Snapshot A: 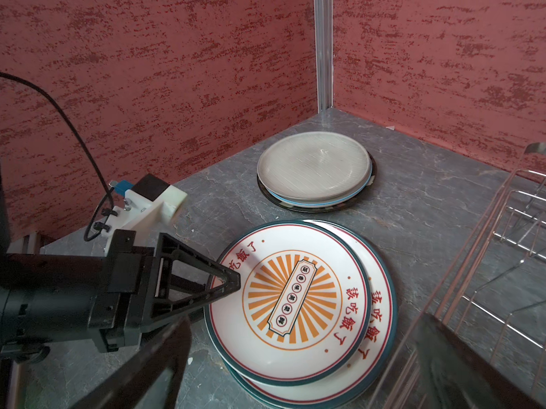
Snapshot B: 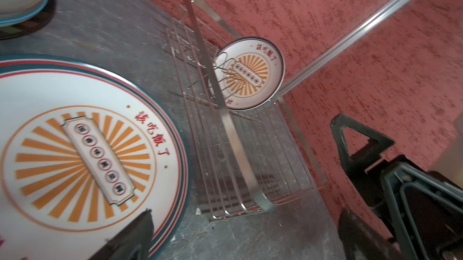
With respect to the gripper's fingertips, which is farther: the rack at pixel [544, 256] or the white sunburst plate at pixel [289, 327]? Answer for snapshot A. the rack
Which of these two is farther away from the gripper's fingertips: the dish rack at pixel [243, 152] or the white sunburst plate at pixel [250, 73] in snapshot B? the white sunburst plate
